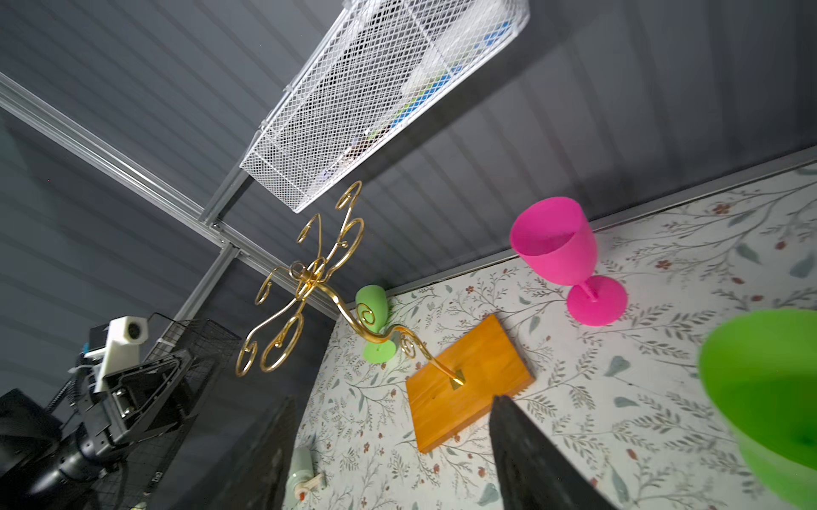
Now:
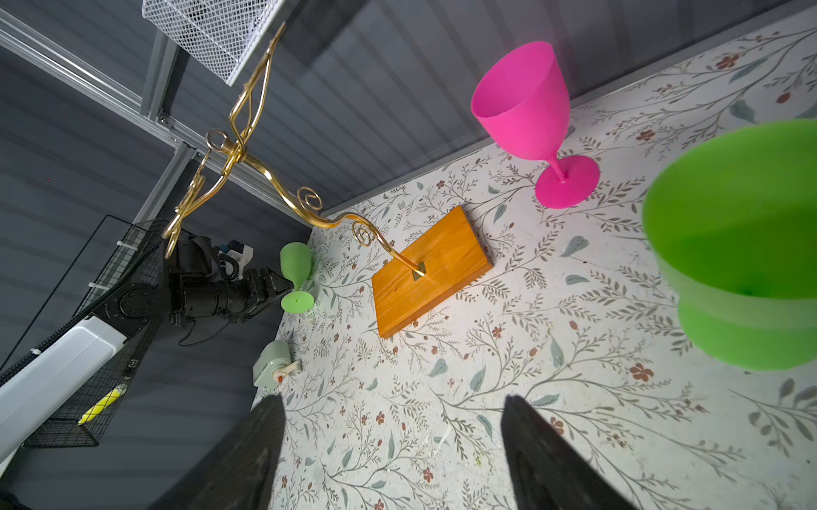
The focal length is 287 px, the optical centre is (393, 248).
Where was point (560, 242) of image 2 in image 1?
[601, 361]
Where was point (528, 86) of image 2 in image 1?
[556, 226]
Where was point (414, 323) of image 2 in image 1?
[455, 437]
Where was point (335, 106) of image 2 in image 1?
[374, 220]
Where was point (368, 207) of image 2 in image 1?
[396, 304]
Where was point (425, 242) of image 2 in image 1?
[461, 349]
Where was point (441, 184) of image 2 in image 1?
[470, 289]
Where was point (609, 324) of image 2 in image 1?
[669, 455]
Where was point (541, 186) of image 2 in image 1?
[572, 303]
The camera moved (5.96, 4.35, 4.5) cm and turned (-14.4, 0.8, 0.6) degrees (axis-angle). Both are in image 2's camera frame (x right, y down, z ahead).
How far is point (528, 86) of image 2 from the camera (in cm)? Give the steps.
In image 1: (556, 226)
Lens distortion: small, but non-square pixels can throw off triangulation
Estimated depth ≈ 31.0 cm
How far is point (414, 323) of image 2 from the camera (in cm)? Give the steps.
In image 1: (455, 437)
Lens distortion: small, but non-square pixels can throw off triangulation
Estimated depth ≈ 45.9 cm
